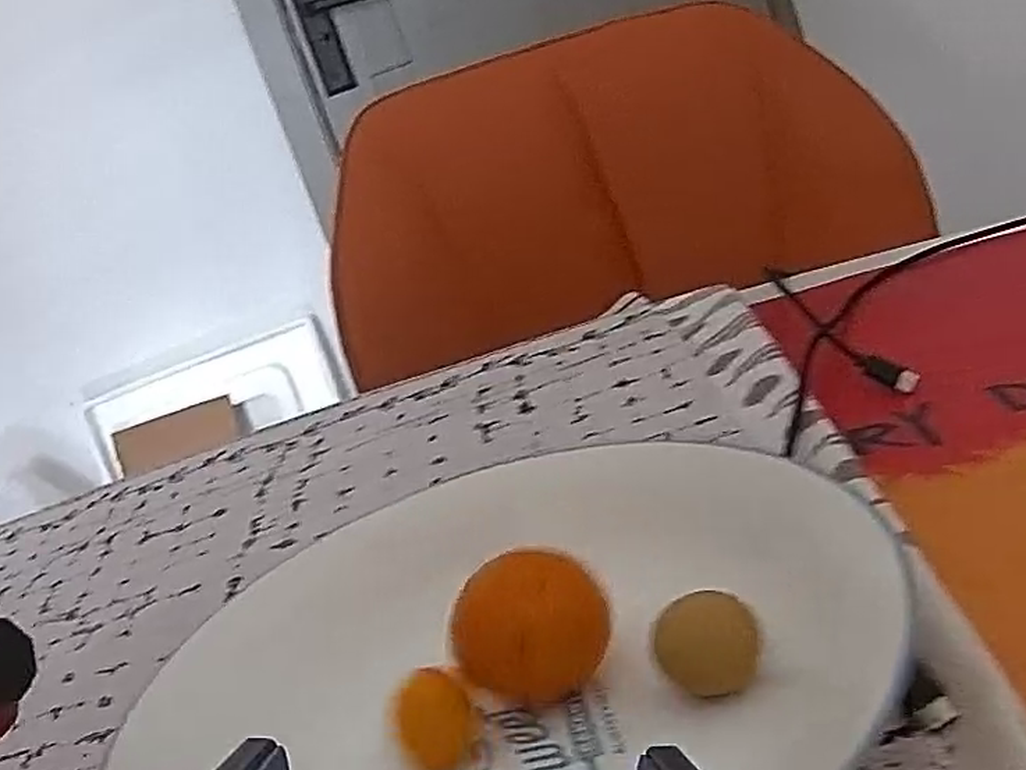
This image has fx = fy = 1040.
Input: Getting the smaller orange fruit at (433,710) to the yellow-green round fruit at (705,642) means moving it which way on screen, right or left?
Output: right
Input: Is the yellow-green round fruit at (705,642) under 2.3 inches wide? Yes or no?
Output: yes
